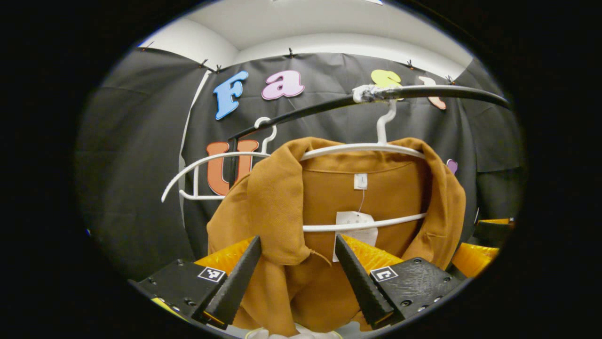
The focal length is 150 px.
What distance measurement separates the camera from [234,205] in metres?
0.142

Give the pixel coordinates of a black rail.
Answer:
[437, 90]

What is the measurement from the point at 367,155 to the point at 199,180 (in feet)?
2.611

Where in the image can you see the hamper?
(301, 334)

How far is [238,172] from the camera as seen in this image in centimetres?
63.6

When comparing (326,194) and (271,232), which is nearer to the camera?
(271,232)

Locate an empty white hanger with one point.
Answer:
[209, 158]

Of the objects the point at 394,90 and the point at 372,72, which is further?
the point at 372,72

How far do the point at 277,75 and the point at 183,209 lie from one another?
98.5cm

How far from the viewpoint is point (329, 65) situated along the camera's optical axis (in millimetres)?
601

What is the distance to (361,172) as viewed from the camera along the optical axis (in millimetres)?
152

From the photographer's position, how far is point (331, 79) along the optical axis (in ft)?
1.947

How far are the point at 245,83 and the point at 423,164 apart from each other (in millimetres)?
878

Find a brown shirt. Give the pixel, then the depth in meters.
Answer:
(357, 189), 0.152 meters

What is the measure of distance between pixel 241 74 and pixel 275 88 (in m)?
0.286

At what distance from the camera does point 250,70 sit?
0.653 m

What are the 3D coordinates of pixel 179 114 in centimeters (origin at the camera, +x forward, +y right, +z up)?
(57.7, -68.2, 37.6)

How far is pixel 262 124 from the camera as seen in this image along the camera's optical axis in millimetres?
289

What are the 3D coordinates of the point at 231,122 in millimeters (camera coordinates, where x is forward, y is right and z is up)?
(653, -344, 284)

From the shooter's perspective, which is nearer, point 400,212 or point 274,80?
point 400,212

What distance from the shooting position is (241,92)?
643 millimetres
